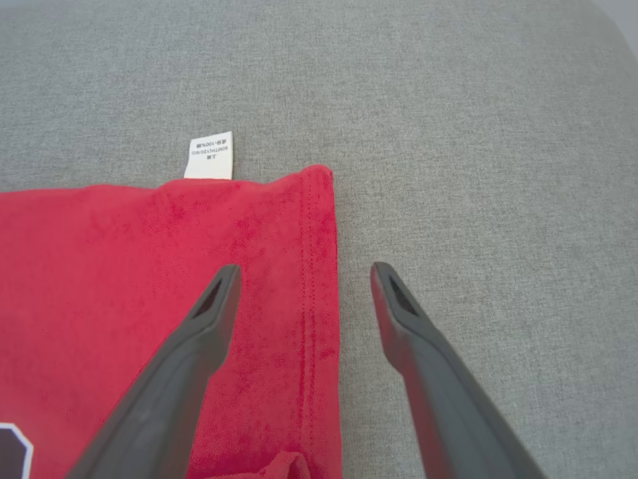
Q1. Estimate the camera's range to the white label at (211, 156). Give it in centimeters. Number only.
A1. 19.0

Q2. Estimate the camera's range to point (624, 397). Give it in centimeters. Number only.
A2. 16.7

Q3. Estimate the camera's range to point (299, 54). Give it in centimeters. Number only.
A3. 22.4

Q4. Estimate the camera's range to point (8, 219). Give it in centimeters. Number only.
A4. 17.1

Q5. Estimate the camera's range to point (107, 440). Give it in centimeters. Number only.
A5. 5.4

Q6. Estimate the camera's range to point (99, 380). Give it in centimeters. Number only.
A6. 15.1

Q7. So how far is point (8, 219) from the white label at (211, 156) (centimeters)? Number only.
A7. 11.5

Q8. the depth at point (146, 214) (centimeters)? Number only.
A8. 17.5

